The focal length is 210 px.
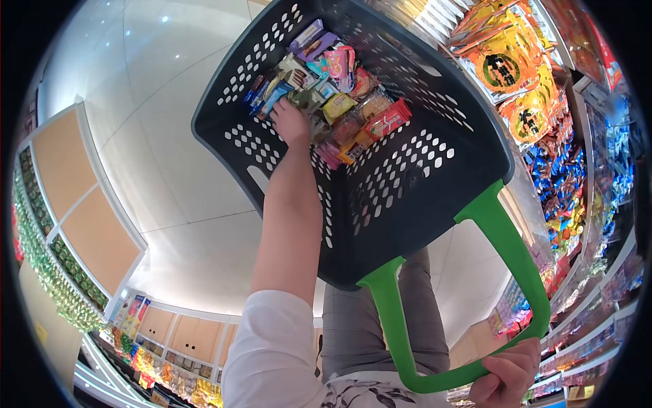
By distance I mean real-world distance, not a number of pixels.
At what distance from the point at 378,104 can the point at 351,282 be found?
0.477 m

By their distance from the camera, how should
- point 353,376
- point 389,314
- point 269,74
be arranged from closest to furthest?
point 389,314 < point 353,376 < point 269,74

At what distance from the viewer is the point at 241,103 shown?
43.6 cm

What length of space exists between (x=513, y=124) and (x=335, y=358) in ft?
2.133

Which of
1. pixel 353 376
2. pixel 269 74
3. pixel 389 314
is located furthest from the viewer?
pixel 269 74

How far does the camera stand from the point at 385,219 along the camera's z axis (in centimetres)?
39.5

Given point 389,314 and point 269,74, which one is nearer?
point 389,314

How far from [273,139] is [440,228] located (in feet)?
1.482

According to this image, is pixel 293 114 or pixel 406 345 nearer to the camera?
pixel 406 345

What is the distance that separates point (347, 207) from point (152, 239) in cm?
177.3

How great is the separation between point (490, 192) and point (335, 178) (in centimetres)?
45.2

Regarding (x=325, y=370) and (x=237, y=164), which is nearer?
(x=237, y=164)

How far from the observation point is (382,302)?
305mm

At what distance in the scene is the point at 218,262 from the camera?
131.7cm

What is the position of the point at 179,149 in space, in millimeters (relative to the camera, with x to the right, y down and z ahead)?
(-796, -300, 825)

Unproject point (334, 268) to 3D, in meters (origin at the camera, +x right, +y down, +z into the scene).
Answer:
(0.001, 0.119, 0.402)

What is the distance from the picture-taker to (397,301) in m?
0.294

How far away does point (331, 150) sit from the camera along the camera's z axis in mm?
619

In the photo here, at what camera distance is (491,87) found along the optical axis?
23.5 cm

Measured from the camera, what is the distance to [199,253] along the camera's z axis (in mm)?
1275

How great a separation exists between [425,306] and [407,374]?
406 millimetres

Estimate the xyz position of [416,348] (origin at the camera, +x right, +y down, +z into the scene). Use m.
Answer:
(0.227, 0.384, 0.441)

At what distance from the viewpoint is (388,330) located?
0.272m
